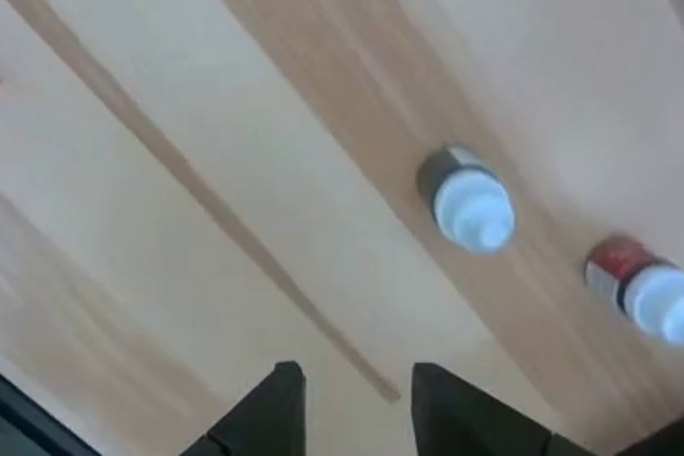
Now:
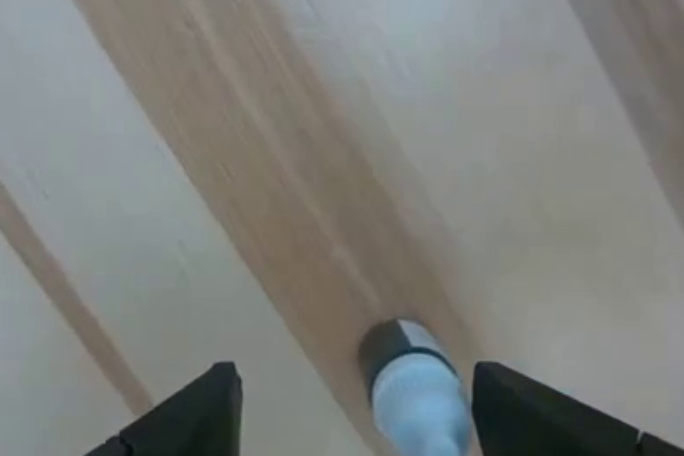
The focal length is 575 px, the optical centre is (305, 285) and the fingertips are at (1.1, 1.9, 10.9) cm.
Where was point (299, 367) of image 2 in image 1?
[370, 197]
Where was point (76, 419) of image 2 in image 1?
[198, 261]
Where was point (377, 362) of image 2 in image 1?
[434, 182]
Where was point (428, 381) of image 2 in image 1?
[475, 189]
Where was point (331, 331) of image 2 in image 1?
[393, 165]
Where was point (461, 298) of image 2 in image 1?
[499, 124]
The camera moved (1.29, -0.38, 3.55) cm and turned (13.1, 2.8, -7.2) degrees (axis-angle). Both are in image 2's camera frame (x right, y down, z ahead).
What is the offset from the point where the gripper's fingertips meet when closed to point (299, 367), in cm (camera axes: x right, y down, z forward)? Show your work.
In image 1: (370, 197)
Lens distortion: small
Corrected for the turn = (370, 197) rotated by (-13.1, -2.8, 7.2) degrees = (343, 336)
Disparity in x = 343 - 299 = 44 px
Pixels from centre = 343 - 305 = 38 px
Depth = (focal length × move right - pixels from centre × move ahead) / disparity = (575 × 1.29 - 38 × 3.55) / 44 = (741.75 - 134.9) / 44 = 606.85 / 44 = 13.8 cm
Right of the camera = (x - centre x) × depth / focal length = (299 - 305) × 13.8 / 575 = -0.1 cm
Down from the camera = (y - centre y) × depth / focal length = (367 - 285) × 13.8 / 575 = 2.0 cm
From the fingertips = (right, down, depth) - fingertips = (-0.1, 2.0, 13.8) - (1.1, 1.9, 10.9) = (-1.2, 0.1, 2.9) cm
Between the fingers? no
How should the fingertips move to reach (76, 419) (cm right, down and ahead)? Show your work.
In image 1: (198, 261)
Lens distortion: small
Corrected for the turn = (198, 261) rotated by (-13.1, -2.8, 7.2) degrees = (162, 378)
Disparity in x = 162 - 76 = 86 px
Pixels from centre = 162 - 305 = -143 px
Depth = (focal length × move right - pixels from centre × move ahead) / disparity = (575 × 1.29 - (-143) × 3.55) / 86 = (741.75 - (-507.65)) / 86 = 1249.4 / 86 = 14.5 cm
Right of the camera = (x - centre x) × depth / focal length = (76 - 305) × 14.5 / 575 = -5.8 cm
Down from the camera = (y - centre y) × depth / focal length = (419 - 285) × 14.5 / 575 = 3.4 cm
From the fingertips = (right, down, depth) - fingertips = (-5.8, 3.4, 14.5) - (1.1, 1.9, 10.9) = (-6.9, 1.5, 3.6) cm
Between the fingers? no
